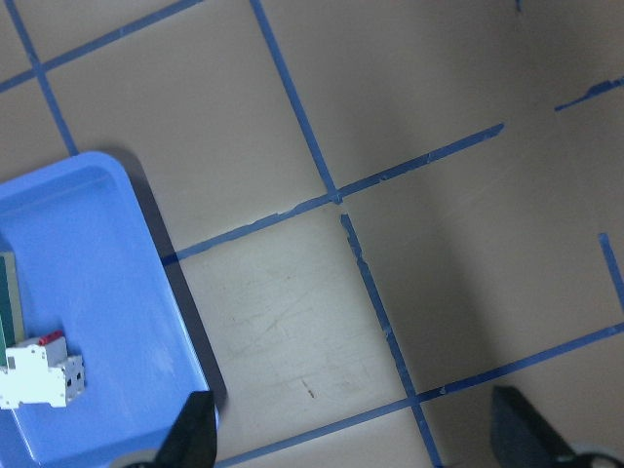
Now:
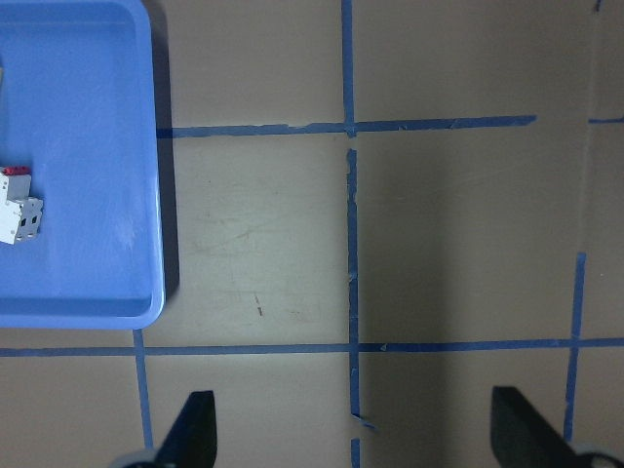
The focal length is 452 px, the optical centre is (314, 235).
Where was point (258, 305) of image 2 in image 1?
[307, 388]
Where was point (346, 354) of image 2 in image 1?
[408, 409]
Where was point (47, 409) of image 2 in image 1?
out of view
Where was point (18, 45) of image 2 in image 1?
[21, 227]
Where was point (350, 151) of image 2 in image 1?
[342, 217]
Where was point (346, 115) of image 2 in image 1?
[327, 186]
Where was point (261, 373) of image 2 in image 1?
[333, 454]
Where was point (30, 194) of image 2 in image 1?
[69, 354]
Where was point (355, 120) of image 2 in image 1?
[336, 187]
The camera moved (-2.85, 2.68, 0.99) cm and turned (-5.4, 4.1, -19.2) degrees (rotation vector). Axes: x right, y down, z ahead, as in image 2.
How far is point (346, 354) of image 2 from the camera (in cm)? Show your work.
Same point in image 1: (408, 409)
Lens distortion: small
With the camera's turn undone = (408, 409) rotated by (5.4, -4.1, 19.2) degrees = (320, 376)
Parallax in x = 320 - 346 = -26 px
Pixels from centre = 320 - 314 = 6 px
Depth = (focal length · move right - pixels from centre · move ahead) / parallax = (452 · (-2.85) - 6 · 0.99) / (-26) = (-1288.2 - 5.94) / (-26) = -1294.14 / (-26) = 49.8 cm
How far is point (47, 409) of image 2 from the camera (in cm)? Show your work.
Same point in image 1: out of view, so can't triangulate
Depth ≈ 52.3 cm
